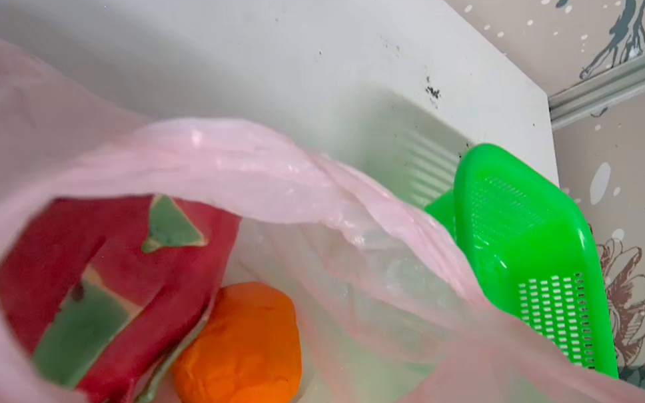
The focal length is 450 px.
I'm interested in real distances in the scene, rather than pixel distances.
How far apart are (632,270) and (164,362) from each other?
721mm

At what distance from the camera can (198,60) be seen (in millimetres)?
329

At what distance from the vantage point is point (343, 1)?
1.509ft

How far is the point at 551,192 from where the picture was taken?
43.4 centimetres

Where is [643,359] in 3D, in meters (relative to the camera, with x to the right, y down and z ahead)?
(0.475, 0.218, 0.615)

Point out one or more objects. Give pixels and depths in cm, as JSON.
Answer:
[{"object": "magenta dragon fruit", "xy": [112, 288], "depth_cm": 16.1}, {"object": "orange", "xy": [240, 358], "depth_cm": 21.6}]

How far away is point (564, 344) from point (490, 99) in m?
0.319

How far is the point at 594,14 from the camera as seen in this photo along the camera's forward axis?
64.7 cm

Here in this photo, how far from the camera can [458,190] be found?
331mm

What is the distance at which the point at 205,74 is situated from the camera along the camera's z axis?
330 mm

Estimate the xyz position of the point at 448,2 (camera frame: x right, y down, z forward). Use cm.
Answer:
(17.1, -24.4, 62.9)

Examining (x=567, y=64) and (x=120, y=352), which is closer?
(x=120, y=352)

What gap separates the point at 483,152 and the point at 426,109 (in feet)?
0.539

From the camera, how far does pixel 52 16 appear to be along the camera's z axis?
274 mm

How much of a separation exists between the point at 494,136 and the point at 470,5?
0.172m

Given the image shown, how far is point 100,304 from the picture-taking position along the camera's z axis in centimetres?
15.8

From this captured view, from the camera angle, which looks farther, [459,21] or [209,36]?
[459,21]
